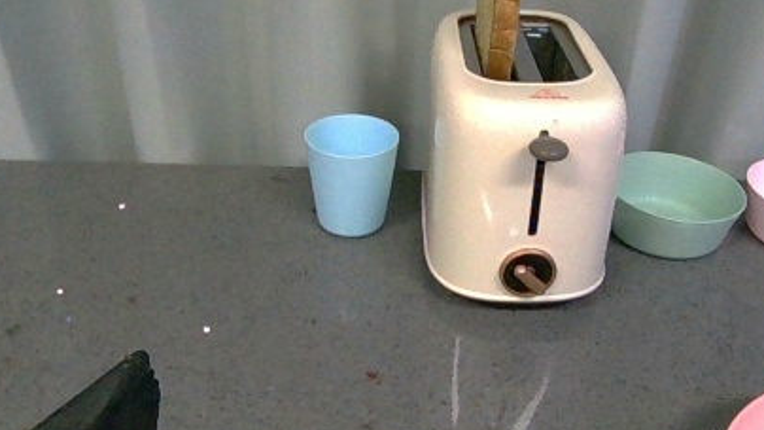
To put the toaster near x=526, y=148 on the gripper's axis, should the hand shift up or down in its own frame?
down
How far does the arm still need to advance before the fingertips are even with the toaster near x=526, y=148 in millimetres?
359
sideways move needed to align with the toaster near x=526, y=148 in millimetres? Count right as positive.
+73
